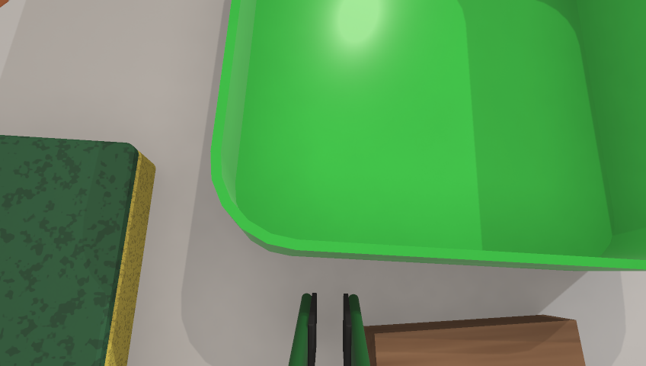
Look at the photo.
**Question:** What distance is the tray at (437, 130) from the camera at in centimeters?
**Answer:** about 17.6 cm

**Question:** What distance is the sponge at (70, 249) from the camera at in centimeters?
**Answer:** about 11.7 cm

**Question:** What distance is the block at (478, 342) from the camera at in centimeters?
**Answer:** about 13.7 cm

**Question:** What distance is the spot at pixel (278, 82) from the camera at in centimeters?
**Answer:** about 17.0 cm

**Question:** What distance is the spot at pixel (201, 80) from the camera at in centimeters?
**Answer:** about 16.8 cm

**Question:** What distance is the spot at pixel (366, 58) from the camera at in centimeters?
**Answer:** about 18.1 cm

